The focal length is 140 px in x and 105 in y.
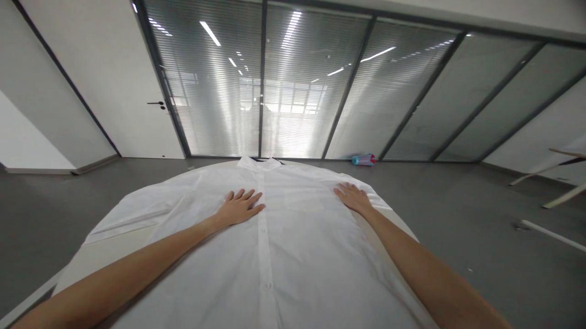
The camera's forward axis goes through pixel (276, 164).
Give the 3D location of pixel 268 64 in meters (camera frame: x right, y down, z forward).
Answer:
(-0.168, -2.951, 3.212)

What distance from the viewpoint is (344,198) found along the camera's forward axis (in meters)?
0.470

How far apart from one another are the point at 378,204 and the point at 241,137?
5.497m

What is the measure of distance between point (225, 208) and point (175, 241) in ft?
0.414

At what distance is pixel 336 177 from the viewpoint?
1.944ft

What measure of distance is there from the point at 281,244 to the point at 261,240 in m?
0.045

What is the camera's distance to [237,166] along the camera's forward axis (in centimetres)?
59.8

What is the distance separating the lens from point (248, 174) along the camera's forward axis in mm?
567

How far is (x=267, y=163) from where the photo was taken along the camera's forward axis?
644mm

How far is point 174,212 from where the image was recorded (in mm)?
390

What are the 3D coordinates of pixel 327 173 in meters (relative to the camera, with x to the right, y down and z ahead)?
(0.218, 0.049, 0.610)

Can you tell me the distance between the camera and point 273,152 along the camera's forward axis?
11.319 feet

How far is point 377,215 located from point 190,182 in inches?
23.34

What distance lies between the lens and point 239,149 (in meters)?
5.421

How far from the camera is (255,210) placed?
0.405 metres

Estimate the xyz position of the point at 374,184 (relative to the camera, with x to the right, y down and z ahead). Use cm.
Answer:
(157.8, 41.7, 231.6)
